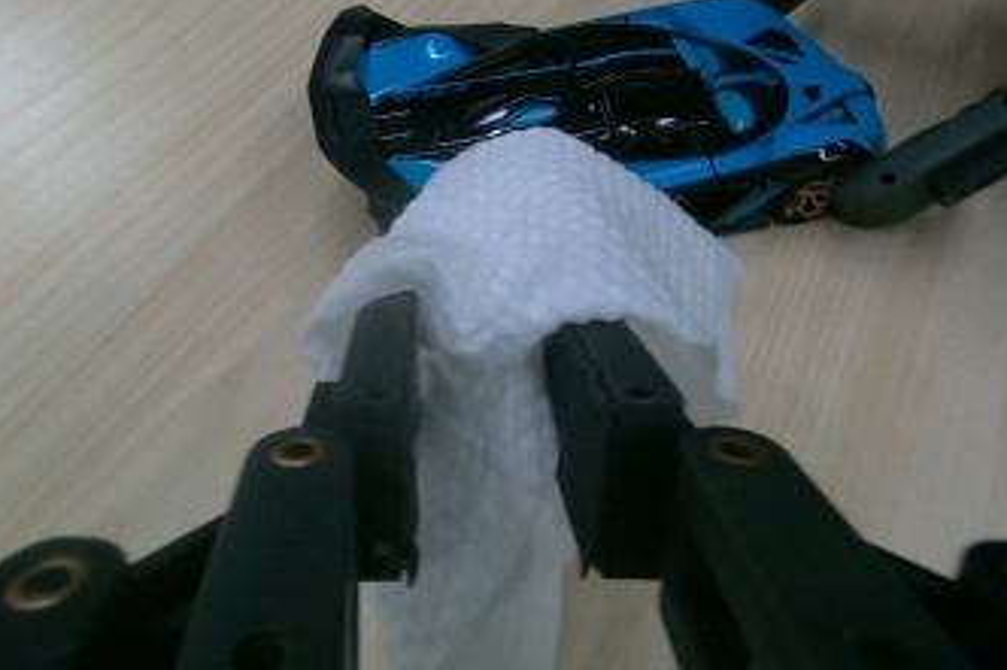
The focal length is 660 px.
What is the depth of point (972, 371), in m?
0.158
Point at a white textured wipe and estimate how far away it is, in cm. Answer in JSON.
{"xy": [538, 244], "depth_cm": 9.9}
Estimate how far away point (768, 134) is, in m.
0.165
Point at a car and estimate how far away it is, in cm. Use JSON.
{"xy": [699, 89], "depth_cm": 16.3}
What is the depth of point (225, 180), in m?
0.184
